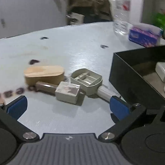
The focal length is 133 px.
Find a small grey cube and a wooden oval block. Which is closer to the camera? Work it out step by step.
Small grey cube: pixel (68, 92), depth ≈ 22.9 cm
Wooden oval block: pixel (44, 74), depth ≈ 26.5 cm
Comparison: 22.9 < 26.5
Closer: small grey cube
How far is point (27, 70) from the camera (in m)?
0.276
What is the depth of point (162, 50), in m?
0.303
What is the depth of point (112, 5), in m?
1.953
